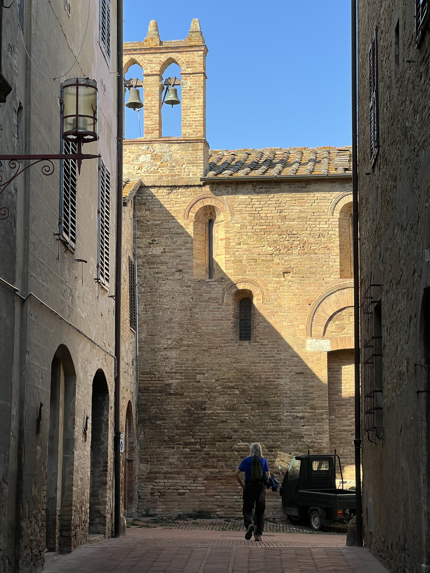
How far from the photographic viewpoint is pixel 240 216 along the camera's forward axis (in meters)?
20.6

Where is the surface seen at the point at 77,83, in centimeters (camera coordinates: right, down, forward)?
(-123, -181, 711)

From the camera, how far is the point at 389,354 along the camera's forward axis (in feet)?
30.0

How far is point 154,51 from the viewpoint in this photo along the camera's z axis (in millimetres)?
21344

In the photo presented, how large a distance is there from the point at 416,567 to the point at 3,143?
5396 millimetres

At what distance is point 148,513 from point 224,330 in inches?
191

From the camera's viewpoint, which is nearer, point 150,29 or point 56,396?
point 56,396

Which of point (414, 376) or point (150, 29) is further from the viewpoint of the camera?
point (150, 29)

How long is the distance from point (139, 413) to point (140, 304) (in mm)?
2728

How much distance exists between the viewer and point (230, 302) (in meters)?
20.2

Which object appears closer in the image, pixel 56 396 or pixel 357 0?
pixel 56 396

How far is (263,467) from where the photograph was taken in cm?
1156

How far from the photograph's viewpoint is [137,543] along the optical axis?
451 inches

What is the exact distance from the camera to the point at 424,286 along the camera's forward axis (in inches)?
254

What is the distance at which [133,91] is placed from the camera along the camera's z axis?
20047 mm

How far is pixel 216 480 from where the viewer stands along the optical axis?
1947cm

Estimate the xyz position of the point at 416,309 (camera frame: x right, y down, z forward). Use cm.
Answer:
(177, 20, 698)

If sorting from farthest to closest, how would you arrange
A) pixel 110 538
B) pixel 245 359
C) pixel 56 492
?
pixel 245 359 → pixel 110 538 → pixel 56 492

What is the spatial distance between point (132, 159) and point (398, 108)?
13598 millimetres

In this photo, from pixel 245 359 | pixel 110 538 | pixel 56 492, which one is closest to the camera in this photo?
pixel 56 492

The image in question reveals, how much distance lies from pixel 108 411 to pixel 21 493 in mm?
5506

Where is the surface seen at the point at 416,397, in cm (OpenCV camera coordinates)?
(175, 96, 688)

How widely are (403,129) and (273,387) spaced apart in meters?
12.6
